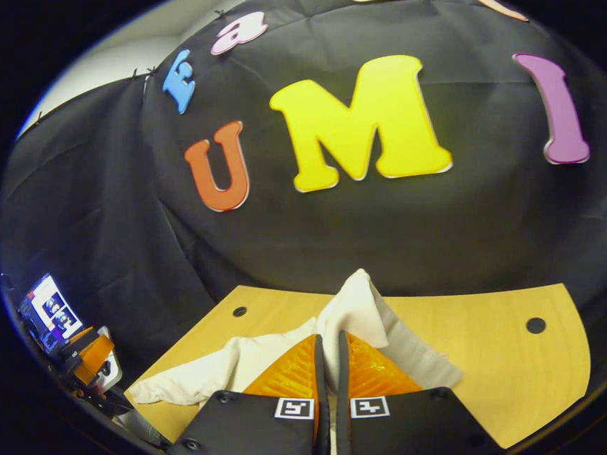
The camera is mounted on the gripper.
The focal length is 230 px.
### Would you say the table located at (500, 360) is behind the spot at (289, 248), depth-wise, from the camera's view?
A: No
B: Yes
A

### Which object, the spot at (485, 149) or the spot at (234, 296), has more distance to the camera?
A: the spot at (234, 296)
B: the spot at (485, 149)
A

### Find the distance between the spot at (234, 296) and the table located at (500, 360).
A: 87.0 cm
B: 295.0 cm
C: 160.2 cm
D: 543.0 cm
A

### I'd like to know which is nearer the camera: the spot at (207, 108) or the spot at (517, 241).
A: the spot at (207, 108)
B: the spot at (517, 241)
B

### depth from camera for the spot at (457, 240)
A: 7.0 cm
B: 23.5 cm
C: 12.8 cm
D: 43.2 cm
D

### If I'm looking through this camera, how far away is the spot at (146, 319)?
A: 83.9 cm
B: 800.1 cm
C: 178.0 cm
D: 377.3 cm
A

